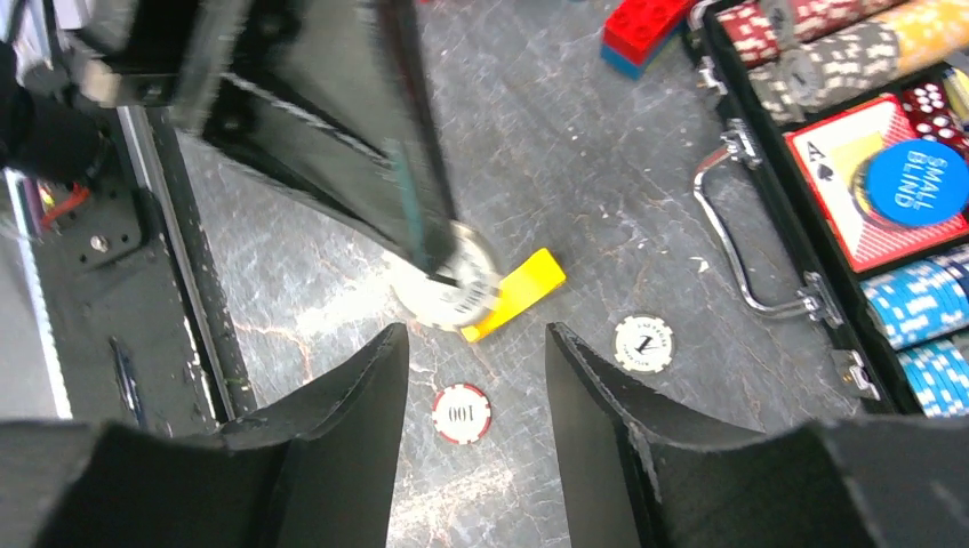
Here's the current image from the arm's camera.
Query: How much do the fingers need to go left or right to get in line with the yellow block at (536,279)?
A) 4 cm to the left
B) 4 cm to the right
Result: B
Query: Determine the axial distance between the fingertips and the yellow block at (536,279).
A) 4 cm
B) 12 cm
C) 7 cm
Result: B
